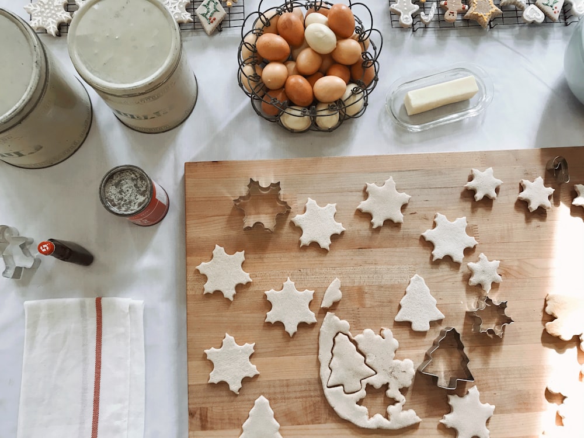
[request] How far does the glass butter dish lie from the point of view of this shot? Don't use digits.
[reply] ninety-five centimetres
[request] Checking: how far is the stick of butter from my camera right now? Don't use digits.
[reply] ninety-two centimetres
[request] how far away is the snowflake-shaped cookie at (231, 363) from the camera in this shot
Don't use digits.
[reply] eighty-six centimetres
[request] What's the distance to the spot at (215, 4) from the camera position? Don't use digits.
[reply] ninety-five centimetres
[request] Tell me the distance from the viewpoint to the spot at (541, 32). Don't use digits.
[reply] ninety-eight centimetres
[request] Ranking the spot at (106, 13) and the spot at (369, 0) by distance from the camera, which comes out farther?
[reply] the spot at (369, 0)
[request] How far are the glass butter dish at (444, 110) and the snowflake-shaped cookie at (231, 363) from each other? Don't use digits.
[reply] fifty-three centimetres
